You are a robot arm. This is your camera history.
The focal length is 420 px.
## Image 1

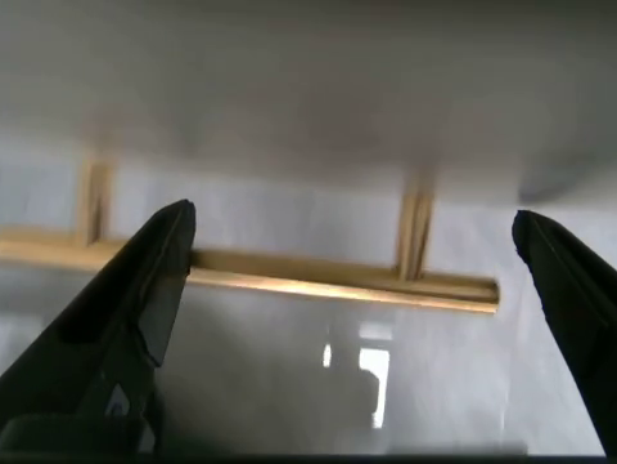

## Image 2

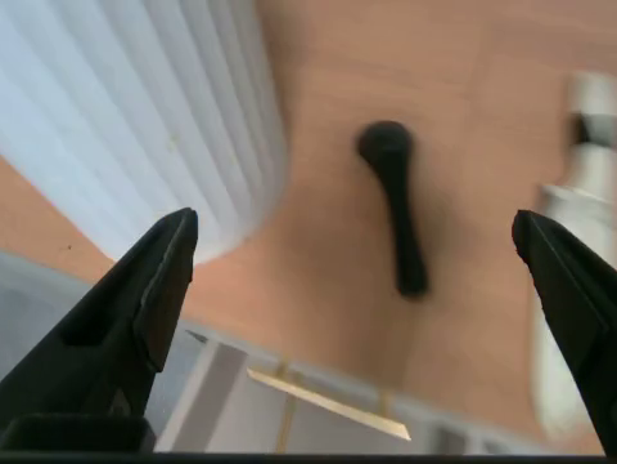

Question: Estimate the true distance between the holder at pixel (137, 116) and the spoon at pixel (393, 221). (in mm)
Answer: Roughly 172 mm.

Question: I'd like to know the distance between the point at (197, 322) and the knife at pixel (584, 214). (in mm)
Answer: Roughly 273 mm.

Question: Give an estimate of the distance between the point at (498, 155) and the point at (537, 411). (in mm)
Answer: Roughly 191 mm.

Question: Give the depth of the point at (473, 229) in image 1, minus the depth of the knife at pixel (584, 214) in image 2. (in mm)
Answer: 264 mm.

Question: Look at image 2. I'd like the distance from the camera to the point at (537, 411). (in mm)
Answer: Roughly 237 mm.

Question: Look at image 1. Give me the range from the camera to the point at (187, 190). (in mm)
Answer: Roughly 551 mm.

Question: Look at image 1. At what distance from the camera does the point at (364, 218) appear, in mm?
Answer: Roughly 548 mm.

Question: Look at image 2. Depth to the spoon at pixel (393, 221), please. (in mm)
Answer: Roughly 286 mm.

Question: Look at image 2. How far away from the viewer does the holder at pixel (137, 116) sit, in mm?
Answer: Roughly 184 mm.

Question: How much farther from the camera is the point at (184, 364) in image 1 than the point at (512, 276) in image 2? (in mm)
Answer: 297 mm.

